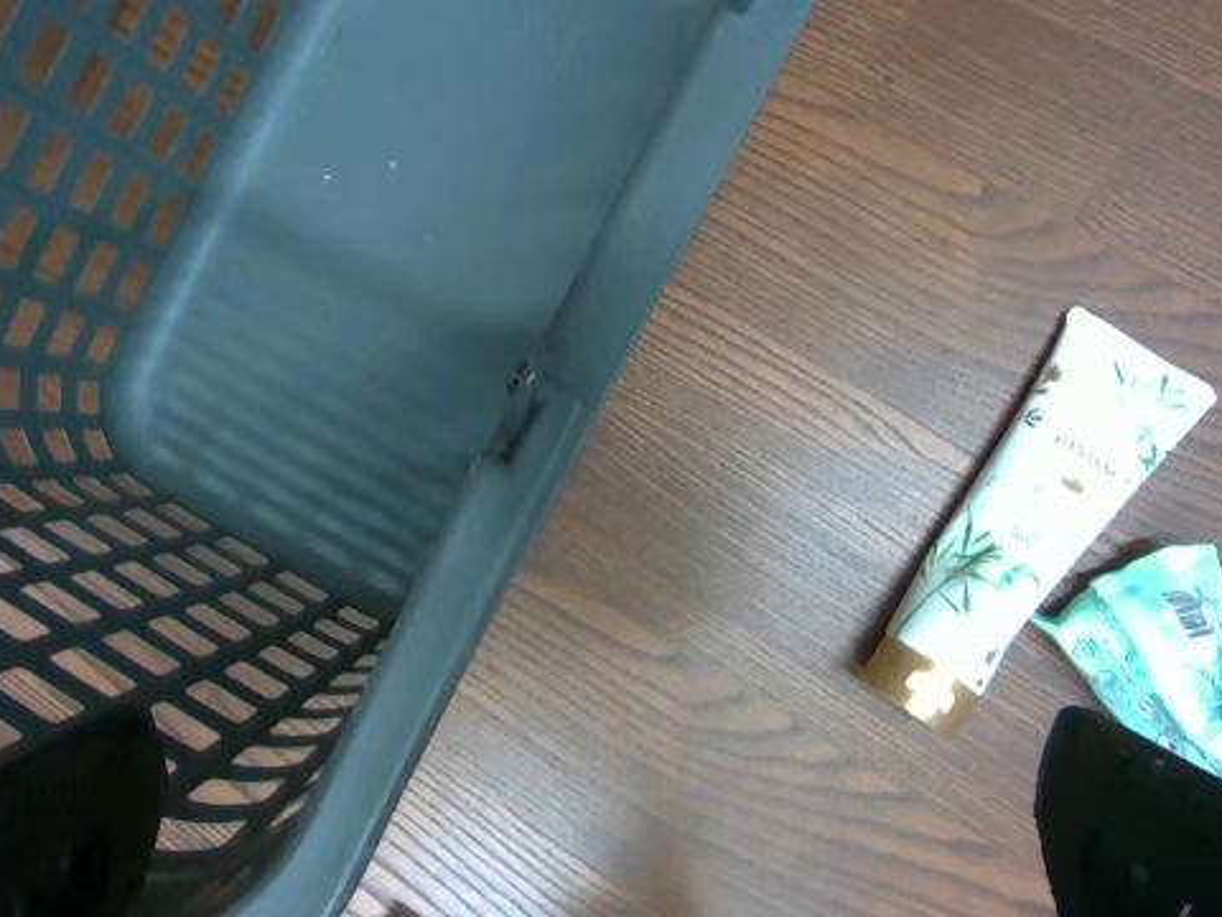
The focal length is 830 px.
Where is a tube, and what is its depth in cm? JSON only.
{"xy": [1113, 406], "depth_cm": 39.0}
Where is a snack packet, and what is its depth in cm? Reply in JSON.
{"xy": [1141, 632], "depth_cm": 37.5}
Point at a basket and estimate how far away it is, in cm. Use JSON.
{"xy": [225, 255], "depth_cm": 46.3}
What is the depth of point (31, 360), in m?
0.393
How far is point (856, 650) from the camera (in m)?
0.419
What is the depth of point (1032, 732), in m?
0.408
